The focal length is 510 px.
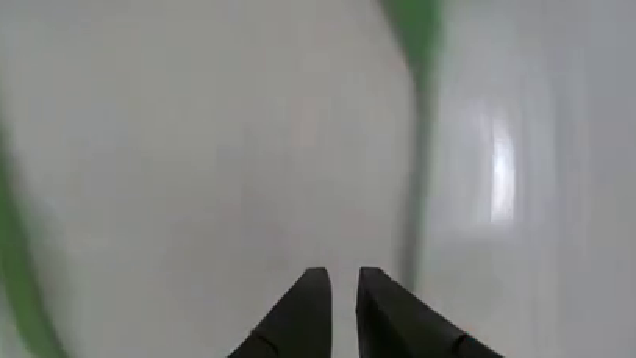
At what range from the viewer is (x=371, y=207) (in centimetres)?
21.1

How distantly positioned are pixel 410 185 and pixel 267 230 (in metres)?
0.063

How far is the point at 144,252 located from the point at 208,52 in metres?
0.092

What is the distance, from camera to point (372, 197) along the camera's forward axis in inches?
8.34

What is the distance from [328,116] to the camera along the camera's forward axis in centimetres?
21.6

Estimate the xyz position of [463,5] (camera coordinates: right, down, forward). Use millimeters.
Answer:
(60, -72, 215)

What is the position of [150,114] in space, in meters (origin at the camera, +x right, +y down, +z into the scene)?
(-0.075, -0.028, 0.222)

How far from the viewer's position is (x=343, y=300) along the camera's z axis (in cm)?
20.9

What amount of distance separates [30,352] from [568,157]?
9.56 inches

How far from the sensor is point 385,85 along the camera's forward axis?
21.5 centimetres

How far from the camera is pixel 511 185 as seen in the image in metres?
0.207

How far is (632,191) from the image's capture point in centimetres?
20.3

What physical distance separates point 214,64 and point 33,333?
0.143 meters

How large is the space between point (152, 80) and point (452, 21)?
0.131 metres

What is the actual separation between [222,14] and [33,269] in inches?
5.63

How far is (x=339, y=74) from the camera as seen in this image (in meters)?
0.217

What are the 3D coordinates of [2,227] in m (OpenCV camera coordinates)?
(-0.139, 0.021, 0.214)

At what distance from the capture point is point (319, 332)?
0.243ft
